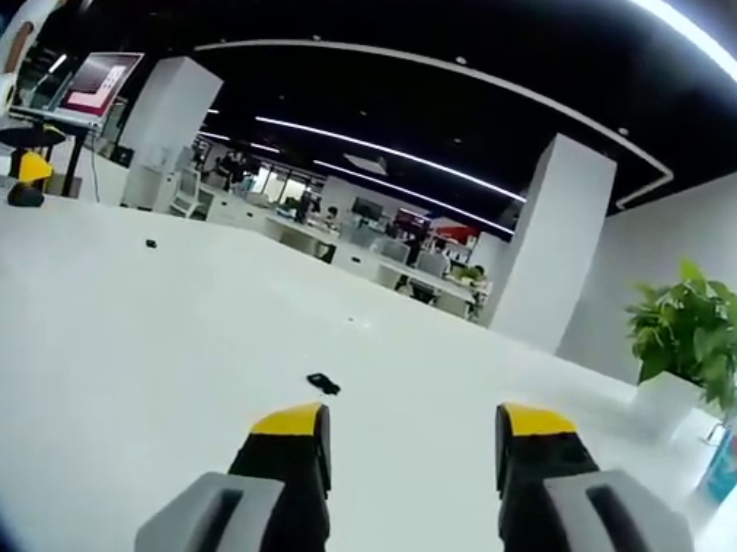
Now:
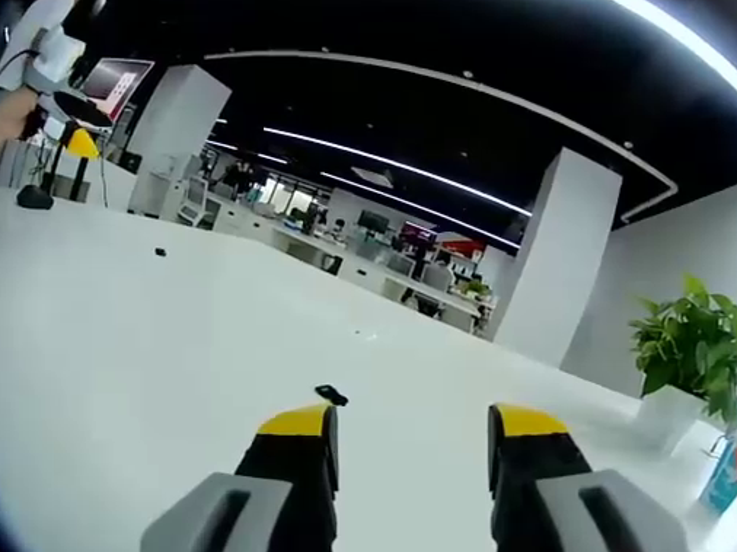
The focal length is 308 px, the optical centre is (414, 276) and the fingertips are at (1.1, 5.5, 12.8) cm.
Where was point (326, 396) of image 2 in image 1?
[318, 385]
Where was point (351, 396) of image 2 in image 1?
[343, 385]
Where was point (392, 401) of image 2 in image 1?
[387, 391]
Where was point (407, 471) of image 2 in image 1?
[403, 464]
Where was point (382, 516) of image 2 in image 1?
[378, 512]
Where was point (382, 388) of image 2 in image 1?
[376, 377]
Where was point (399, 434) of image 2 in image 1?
[395, 426]
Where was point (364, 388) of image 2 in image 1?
[358, 377]
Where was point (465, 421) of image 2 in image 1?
[462, 411]
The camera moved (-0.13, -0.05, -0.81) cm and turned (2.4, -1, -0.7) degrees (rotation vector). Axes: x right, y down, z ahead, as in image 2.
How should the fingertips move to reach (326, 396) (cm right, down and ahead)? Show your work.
Same point in image 1: (318, 385)
Lens distortion: small
Without the rotation = (318, 385) rotated by (-2.4, 1, 0.7) degrees = (321, 398)
Disparity in x = 321 - 326 = -5 px, too small to triangulate
Depth ≈ 26.7 cm
Right of the camera ≈ -8.4 cm
Down from the camera ≈ 11.3 cm
Offset = (right, down, depth) - fingertips = (-8.4, 11.3, 26.7) - (1.1, 5.5, 12.8) = (-9.5, 5.8, 13.9) cm
If I closed now, would that point be between the fingertips? no
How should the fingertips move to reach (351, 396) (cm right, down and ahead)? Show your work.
Same point in image 1: (343, 385)
Lens distortion: small
Without the rotation = (343, 385) rotated by (-2.4, 1, 0.7) degrees = (346, 398)
Disparity in x = 346 - 351 = -5 px, too small to triangulate
Depth ≈ 29.1 cm
Right of the camera ≈ -6.4 cm
Down from the camera ≈ 12.2 cm
Offset = (right, down, depth) - fingertips = (-6.4, 12.2, 29.1) - (1.1, 5.5, 12.8) = (-7.5, 6.7, 16.3) cm
If I closed now, would that point be between the fingertips? no
